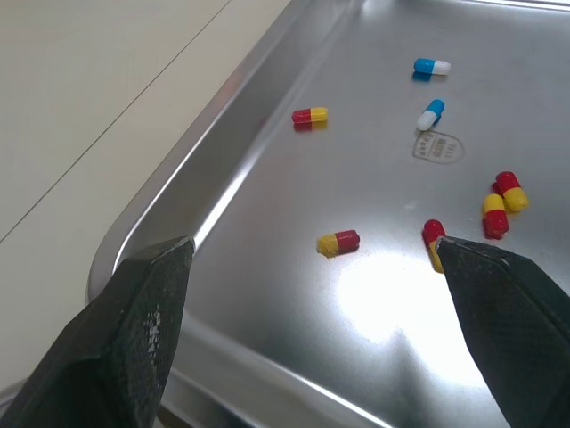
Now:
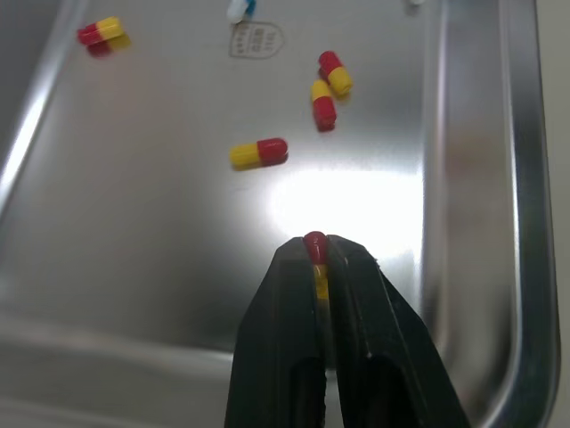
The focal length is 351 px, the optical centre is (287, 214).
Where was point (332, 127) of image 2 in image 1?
[500, 237]
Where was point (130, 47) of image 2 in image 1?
[329, 132]
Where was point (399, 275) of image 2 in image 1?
hidden
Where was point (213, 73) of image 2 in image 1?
[395, 166]
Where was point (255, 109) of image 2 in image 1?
[428, 204]
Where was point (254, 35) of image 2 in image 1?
[436, 143]
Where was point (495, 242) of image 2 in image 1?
out of view
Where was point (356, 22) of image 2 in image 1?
[535, 150]
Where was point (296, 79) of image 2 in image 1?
[470, 188]
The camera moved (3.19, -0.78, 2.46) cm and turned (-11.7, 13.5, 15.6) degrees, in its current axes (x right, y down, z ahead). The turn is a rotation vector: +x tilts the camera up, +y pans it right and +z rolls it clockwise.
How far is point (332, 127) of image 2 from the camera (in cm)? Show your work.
Match in image 1: (500, 237)
Lens distortion: small
With the camera's turn undone = (500, 237) rotated by (11.7, -13.5, -15.6) degrees = (393, 124)
Disparity in x = 393 − 332 = 61 px
Pixels from centre = 393 − 287 = 106 px
Depth = (focal length × move right − pixels from centre × move ahead) / disparity = (351 × 3.19 − 106 × 2.46) / 61 = (1119.69 − 260.76) / 61 = 858.93 / 61 = 14.1 cm
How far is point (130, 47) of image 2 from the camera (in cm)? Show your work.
Match in image 1: (329, 132)
Lens distortion: small
With the camera's turn undone = (329, 132) rotated by (11.7, -13.5, -15.6) degrees = (211, 54)
Disparity in x = 211 − 130 = 81 px
Pixels from centre = 211 − 287 = -76 px
Depth = (focal length × move right − pixels from centre × move ahead) / disparity = (351 × 3.19 − (-76) × 2.46) / 81 = (1119.69 − (-186.96)) / 81 = 1306.65 / 81 = 16.1 cm
